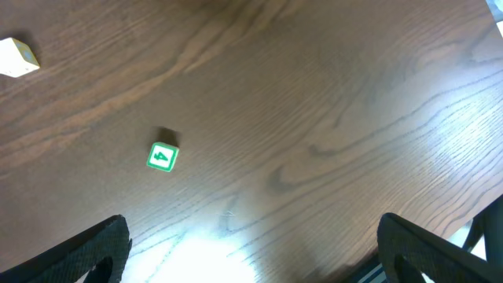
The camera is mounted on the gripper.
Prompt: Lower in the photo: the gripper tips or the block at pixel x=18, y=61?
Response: The gripper tips.

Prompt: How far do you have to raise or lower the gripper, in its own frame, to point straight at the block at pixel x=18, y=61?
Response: Up 3.4 cm.

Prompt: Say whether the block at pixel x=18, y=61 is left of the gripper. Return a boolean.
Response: True

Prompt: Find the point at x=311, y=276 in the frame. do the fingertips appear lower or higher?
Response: Higher.

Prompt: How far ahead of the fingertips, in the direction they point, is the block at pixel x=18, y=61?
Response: 21.8 cm.

